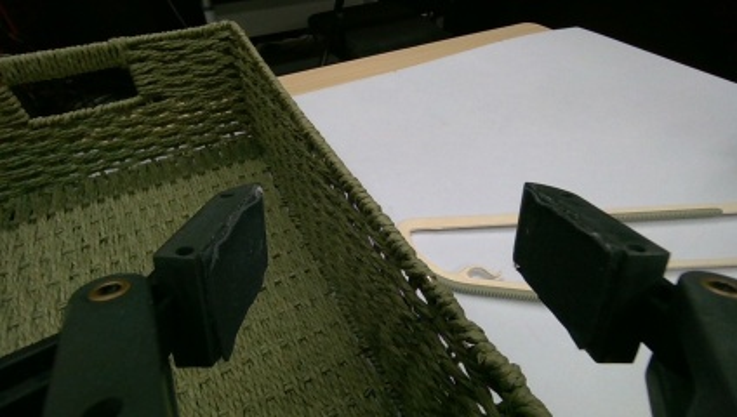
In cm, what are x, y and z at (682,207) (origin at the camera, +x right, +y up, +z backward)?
(28.3, 0.1, -33.7)

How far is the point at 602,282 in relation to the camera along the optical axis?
7.5 cm

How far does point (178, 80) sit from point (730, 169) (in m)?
0.544

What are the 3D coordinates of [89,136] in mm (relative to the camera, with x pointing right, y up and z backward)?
(-239, 62, -321)

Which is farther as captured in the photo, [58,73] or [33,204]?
[33,204]

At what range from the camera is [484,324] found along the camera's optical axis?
0.254 m

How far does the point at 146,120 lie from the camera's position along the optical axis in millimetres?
335

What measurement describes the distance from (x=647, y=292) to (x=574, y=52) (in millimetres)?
634

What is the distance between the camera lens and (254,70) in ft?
0.924

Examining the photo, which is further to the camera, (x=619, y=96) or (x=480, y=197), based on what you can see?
(x=619, y=96)

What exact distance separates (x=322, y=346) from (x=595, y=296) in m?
0.188

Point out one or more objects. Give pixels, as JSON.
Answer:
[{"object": "hanger", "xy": [470, 223]}]

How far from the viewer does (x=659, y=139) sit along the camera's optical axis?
418 mm

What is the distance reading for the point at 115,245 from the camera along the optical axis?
11.37 inches

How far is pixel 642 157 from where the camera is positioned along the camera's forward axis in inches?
15.57

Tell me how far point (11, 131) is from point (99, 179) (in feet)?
0.226

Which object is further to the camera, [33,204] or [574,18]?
[574,18]

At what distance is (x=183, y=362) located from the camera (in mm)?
76
